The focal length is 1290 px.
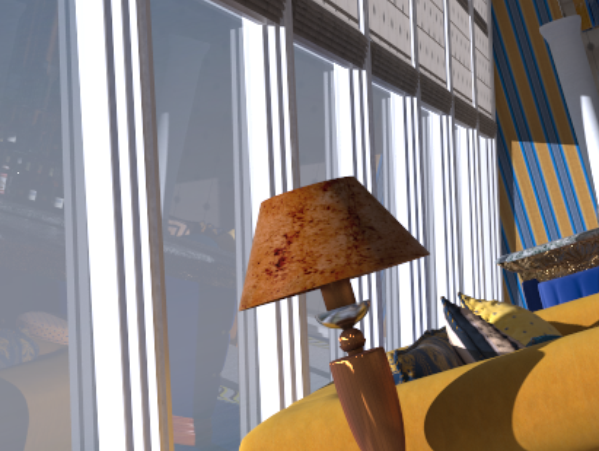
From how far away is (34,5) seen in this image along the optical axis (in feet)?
76.5

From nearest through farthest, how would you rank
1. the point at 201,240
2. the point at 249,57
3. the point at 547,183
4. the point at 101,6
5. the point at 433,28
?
the point at 101,6, the point at 249,57, the point at 433,28, the point at 547,183, the point at 201,240

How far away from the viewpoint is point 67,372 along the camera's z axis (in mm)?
21515

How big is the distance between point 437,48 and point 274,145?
424 cm

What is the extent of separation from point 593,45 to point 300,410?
9.57 metres

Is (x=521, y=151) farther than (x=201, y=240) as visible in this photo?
No

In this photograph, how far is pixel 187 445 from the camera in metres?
22.4

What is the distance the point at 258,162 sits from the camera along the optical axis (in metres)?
4.08

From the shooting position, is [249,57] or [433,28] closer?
[249,57]

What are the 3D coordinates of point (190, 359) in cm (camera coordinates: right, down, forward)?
(-183, 230, 2258)

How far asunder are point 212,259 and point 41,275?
2972 mm

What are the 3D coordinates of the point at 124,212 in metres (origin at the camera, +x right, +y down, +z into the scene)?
(-0.46, -0.03, 3.59)

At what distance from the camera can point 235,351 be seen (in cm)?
2309

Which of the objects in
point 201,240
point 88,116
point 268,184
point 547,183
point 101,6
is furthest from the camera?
point 201,240

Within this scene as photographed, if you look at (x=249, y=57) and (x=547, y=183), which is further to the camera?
(x=547, y=183)

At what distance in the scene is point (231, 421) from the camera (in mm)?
22874

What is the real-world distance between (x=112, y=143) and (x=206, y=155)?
19953 millimetres

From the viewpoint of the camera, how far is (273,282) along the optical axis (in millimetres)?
2767

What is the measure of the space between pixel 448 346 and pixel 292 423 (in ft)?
2.50

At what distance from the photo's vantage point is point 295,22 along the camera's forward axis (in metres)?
5.17

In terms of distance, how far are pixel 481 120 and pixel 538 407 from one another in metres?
8.33

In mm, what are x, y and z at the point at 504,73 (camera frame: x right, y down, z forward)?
(1955, -1455, 12292)

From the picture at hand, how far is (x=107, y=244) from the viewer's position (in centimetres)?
359
